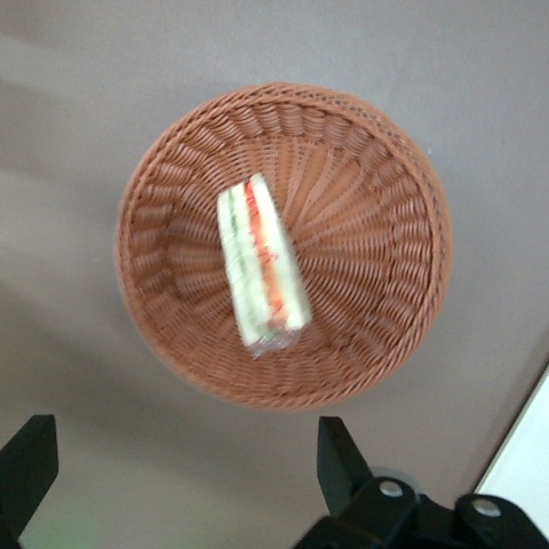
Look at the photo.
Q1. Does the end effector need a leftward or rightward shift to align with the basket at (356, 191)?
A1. right

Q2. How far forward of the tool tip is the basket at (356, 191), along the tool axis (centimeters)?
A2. approx. 25.5 centimeters

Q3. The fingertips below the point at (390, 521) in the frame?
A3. no

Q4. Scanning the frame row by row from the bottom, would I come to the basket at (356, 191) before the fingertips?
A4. no

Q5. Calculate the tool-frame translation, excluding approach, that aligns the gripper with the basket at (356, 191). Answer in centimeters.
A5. 13.3 centimeters to the right / 9.2 centimeters up

